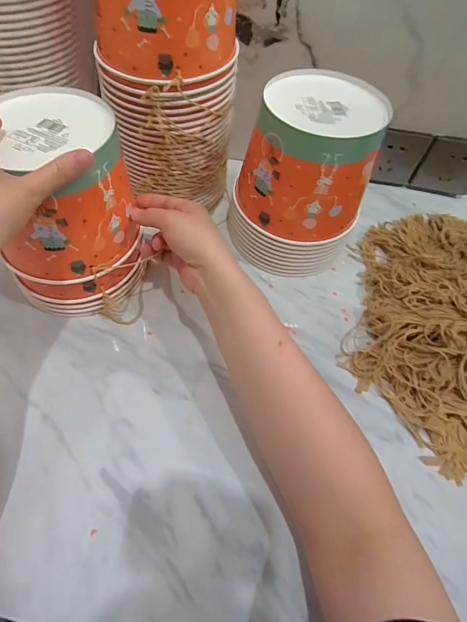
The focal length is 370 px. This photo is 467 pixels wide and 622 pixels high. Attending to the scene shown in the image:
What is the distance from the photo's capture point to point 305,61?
1.510 feet

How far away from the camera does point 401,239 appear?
1.697 feet

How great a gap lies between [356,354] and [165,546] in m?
0.268

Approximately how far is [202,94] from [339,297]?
0.963 ft

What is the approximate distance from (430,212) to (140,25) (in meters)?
0.486

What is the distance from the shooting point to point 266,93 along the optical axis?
372 millimetres

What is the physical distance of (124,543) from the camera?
0.343m

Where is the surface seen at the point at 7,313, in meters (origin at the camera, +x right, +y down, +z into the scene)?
(-0.266, 0.002, 0.418)

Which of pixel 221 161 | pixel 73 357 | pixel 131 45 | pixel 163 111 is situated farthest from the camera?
pixel 221 161

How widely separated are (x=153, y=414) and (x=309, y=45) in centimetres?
47.8

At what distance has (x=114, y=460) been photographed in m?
0.372

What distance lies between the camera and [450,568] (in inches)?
14.64

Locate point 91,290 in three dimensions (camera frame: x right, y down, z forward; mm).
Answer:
(-158, -24, 399)

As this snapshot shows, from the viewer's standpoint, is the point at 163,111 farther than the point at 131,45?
Yes

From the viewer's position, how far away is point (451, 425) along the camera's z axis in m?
0.420

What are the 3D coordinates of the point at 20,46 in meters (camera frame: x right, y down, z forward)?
(-0.224, -0.278, 0.339)

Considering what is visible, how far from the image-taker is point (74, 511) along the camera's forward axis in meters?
0.348

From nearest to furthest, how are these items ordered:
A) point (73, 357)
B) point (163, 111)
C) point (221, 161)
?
1. point (163, 111)
2. point (73, 357)
3. point (221, 161)

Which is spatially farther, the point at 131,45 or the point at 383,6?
the point at 383,6

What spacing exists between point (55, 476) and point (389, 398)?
34.3cm

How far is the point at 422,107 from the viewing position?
0.505m

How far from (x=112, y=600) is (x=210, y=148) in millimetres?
457

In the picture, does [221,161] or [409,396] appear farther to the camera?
[221,161]
